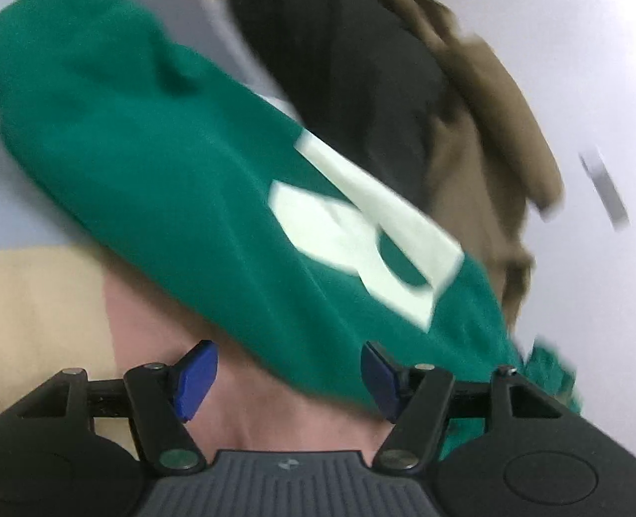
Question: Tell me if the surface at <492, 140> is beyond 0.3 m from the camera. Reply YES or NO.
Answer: YES

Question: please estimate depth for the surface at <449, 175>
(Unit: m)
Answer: Roughly 0.390 m from the viewpoint.

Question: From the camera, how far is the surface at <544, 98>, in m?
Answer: The depth is 1.415 m.

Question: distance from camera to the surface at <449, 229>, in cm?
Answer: Roughly 37.4 cm from the viewpoint.

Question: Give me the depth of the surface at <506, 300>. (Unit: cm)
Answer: It's 60.8 cm away.

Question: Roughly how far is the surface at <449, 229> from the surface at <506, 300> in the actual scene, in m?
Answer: roughly 0.325 m

